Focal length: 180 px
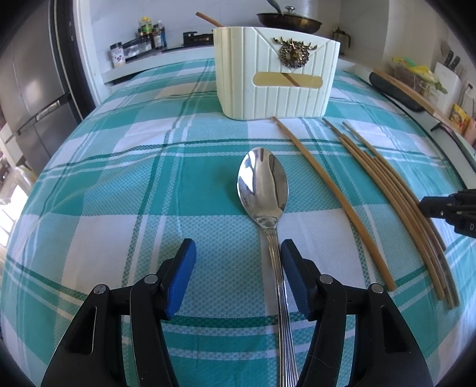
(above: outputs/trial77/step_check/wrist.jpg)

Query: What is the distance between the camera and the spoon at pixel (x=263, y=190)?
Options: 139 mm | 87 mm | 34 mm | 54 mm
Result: 139 mm
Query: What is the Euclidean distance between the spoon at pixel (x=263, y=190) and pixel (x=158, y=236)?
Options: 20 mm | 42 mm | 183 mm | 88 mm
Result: 88 mm
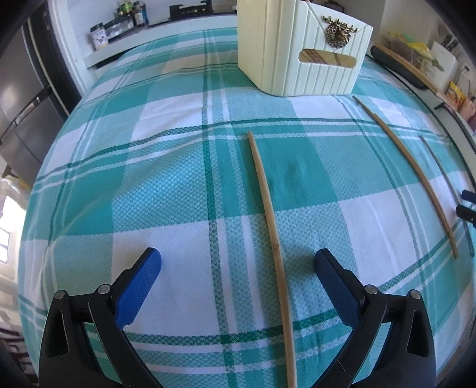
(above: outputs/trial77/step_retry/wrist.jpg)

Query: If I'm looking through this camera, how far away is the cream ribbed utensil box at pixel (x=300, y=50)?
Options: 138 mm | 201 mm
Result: 138 mm
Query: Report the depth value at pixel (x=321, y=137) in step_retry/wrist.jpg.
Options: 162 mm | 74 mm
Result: 162 mm
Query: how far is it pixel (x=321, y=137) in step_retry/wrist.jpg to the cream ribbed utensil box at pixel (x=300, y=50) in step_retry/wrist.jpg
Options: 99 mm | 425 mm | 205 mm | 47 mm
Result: 99 mm
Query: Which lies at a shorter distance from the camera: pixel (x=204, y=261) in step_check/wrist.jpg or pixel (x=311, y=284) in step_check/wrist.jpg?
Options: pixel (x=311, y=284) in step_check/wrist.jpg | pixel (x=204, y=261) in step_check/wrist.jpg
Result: pixel (x=311, y=284) in step_check/wrist.jpg
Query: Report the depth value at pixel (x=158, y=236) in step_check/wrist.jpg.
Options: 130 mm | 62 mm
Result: 130 mm
